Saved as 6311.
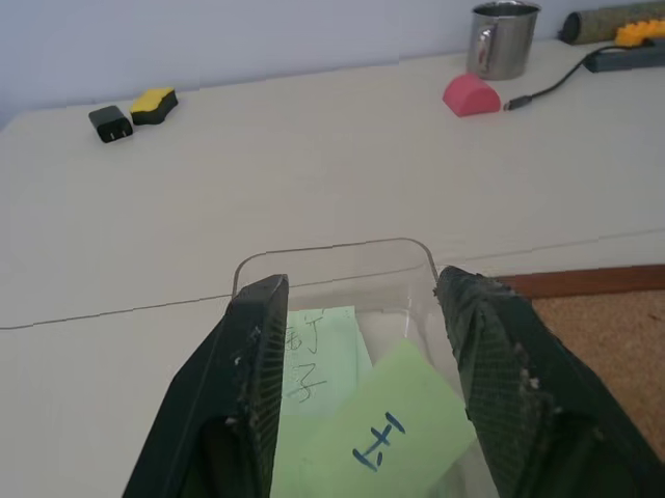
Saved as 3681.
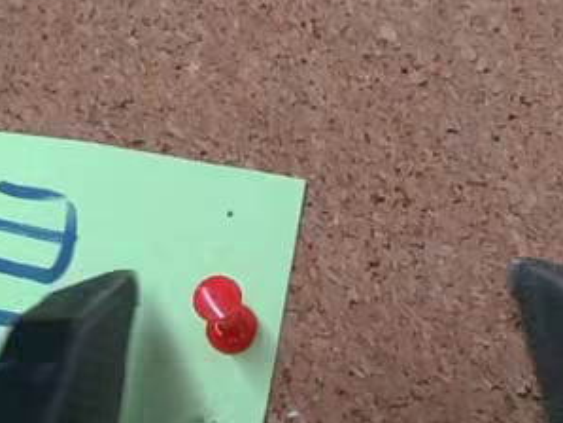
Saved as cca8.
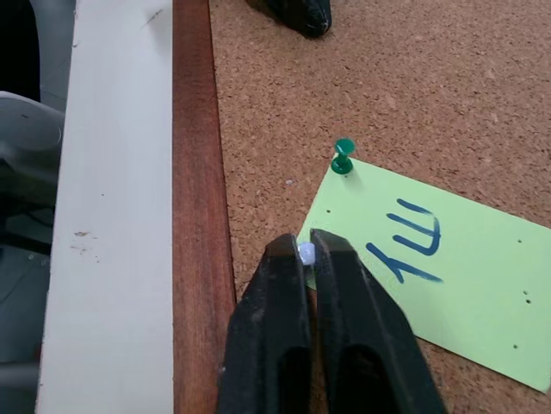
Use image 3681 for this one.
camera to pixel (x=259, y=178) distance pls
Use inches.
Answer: around 5in
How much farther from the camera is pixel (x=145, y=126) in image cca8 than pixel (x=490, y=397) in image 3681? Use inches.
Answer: 1in
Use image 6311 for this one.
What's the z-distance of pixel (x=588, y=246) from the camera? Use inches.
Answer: around 11in
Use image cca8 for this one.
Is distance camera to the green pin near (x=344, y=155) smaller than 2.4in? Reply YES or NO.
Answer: NO
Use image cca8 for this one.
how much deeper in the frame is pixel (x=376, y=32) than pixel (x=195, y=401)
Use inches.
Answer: around 3in
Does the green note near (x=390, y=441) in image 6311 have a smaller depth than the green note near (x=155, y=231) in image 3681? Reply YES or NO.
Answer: NO
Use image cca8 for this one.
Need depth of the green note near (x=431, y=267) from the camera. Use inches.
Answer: around 4in
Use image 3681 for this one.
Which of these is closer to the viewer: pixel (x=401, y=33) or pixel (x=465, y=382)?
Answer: pixel (x=465, y=382)
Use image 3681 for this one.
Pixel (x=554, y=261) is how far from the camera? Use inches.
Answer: around 5in
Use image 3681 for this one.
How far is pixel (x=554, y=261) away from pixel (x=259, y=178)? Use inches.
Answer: around 2in
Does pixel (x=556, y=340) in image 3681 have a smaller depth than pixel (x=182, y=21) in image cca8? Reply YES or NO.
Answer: YES
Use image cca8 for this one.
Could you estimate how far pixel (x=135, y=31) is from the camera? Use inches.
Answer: around 6in
